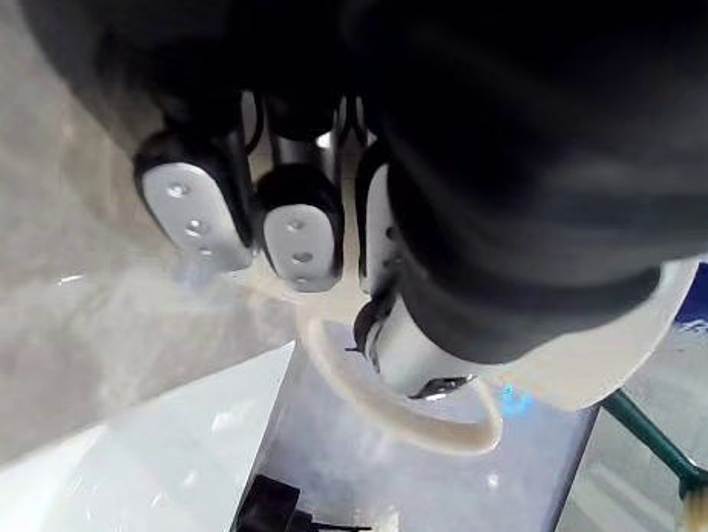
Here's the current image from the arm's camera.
1. I'm checking: the point at 612,253 further than 12 centimetres from the camera? Write 1 for yes and 0 for no.
0
2. The point at 589,313 is how far from the camera? No need to be exact. Say it as you would aloud.
Seven centimetres
3. Check whether the point at 645,278 lies at a greater depth than the point at 60,253. Write 1 for yes and 0 for no.
0
4. I want to know how far the point at 192,152 is from the camera. No need to be exact. Say it as you would aloud.
Nine centimetres
5. Measure how far the point at 178,25 and the point at 192,152 are from each other. No need to be exact. Say it as you would aloud.
Two centimetres
6. How far is the point at 178,25 from me, looking through this camera? No need to be exact. Say it as you would aloud.
Seven centimetres
7. The point at 564,224 is how far from the camera? No need to be exact. Say it as you would aloud.
Six centimetres
